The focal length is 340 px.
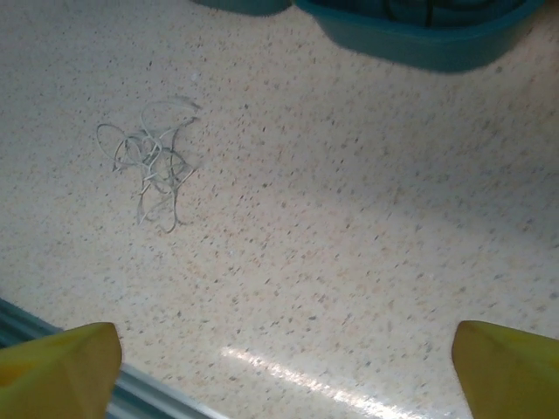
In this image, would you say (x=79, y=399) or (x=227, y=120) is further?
(x=227, y=120)

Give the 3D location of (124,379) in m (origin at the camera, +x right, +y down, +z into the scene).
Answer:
(-0.146, 0.155, 0.316)

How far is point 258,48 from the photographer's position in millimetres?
301

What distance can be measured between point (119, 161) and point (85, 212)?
0.069 meters

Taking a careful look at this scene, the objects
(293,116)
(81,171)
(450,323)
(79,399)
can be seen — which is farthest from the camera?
(81,171)

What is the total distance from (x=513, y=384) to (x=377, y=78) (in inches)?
9.00

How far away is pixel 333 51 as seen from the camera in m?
0.271

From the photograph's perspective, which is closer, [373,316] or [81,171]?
[373,316]

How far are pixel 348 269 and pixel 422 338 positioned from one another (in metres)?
0.064

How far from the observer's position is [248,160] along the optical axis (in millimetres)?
291

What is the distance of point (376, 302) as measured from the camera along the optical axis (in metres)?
0.235

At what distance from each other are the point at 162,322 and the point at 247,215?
127mm

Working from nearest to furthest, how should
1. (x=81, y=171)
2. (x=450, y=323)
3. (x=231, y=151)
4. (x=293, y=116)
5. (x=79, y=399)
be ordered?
(x=79, y=399), (x=450, y=323), (x=293, y=116), (x=231, y=151), (x=81, y=171)

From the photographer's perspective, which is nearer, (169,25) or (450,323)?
(450,323)

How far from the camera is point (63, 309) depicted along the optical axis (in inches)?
14.28

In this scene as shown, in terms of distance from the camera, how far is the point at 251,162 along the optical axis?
0.951 ft

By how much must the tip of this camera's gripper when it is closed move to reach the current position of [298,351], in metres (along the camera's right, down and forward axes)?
(0.012, 0.068, 0.160)

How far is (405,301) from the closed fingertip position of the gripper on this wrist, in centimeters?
15.9

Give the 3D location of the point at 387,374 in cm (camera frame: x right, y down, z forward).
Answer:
(7.1, 10.7, 22.6)

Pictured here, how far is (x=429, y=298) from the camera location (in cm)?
22.1

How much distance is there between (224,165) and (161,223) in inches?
3.33

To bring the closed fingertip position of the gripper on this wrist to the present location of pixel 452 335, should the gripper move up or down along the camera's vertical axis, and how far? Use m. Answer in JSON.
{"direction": "down", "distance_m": 0.042}

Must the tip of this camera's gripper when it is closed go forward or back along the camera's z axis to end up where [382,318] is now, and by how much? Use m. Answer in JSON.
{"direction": "forward", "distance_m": 0.139}

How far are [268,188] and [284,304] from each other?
0.093 m

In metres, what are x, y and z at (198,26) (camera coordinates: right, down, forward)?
(-0.081, -0.183, 0.333)

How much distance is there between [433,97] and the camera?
0.772ft

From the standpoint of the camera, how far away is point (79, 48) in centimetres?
40.9
